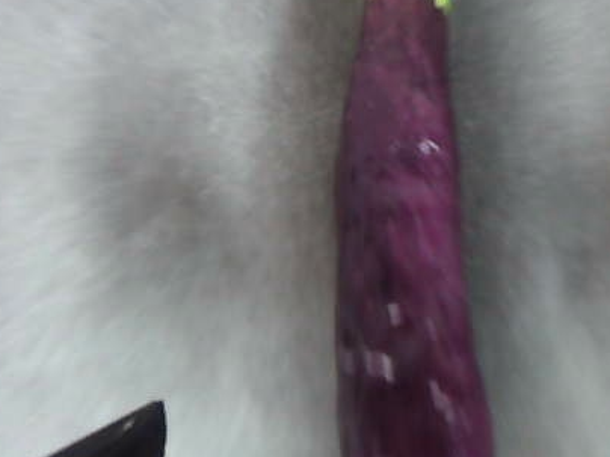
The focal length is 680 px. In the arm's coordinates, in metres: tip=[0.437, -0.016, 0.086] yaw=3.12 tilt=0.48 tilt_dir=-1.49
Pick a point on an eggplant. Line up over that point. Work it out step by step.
Eggplant: pixel (403, 311)
Where the gripper would land: (407, 408)
Offset right in the image ≈ -0.002 m
Offset up in the image ≈ 0.024 m
Image right, in the arm's axes = (cos(yaw), sin(yaw)) = (cos(3.12), sin(3.12)) = (-1.000, 0.022)
Image up, in the arm's axes = (-sin(yaw), cos(yaw)) = (-0.022, -1.000)
Move = offset right * image right + offset up * image up = -0.002 * (-1.000, 0.022) + 0.024 * (-0.022, -1.000) = (0.001, -0.024) m
New position = tip + move = (0.437, -0.016) + (0.001, -0.024) = (0.438, -0.040) m
Distance to move = sqrt(0.001^2 + (-0.024)^2) = 0.024 m
Lined up before the move (within 0.02 m)? 0.024 >= 0.02, so no
